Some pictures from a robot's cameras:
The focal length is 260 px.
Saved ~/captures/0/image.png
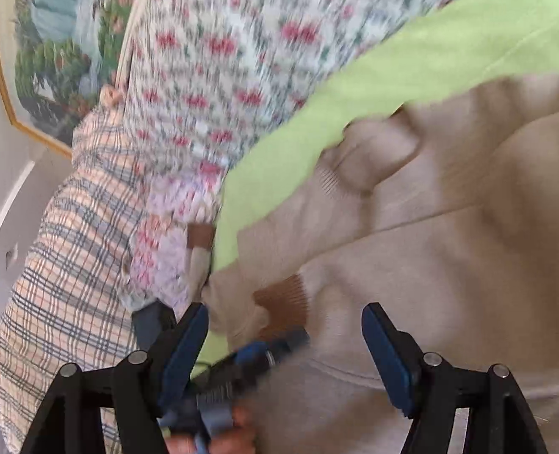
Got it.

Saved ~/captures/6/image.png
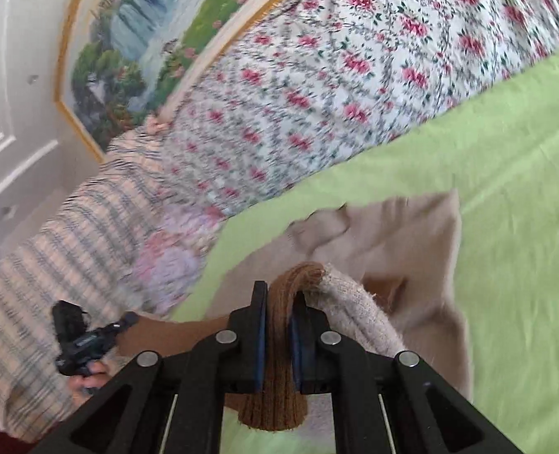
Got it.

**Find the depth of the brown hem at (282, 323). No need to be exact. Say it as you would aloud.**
nine centimetres

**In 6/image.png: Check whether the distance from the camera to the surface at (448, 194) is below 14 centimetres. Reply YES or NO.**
NO

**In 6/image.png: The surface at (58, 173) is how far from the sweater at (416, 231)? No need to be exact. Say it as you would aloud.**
three hundred thirteen centimetres

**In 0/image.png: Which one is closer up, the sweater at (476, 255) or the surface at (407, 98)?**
the sweater at (476, 255)

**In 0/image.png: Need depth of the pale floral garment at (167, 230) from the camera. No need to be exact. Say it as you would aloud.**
sixty-one centimetres

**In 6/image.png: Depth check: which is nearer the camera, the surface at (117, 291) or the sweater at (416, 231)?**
the sweater at (416, 231)

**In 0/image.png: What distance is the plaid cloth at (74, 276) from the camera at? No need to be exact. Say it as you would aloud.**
fifty centimetres

